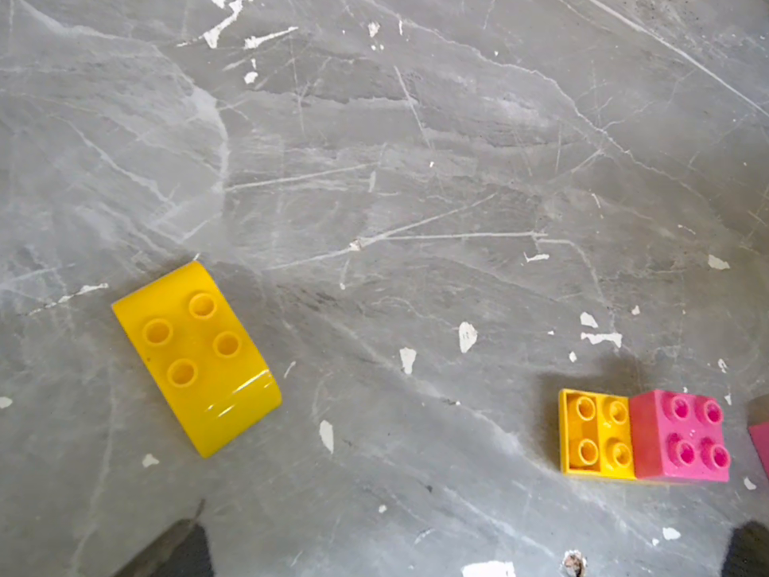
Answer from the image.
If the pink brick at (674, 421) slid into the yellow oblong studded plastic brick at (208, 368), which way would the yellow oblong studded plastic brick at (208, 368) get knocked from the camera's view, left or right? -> left
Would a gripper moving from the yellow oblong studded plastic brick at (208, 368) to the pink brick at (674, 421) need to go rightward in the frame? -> yes
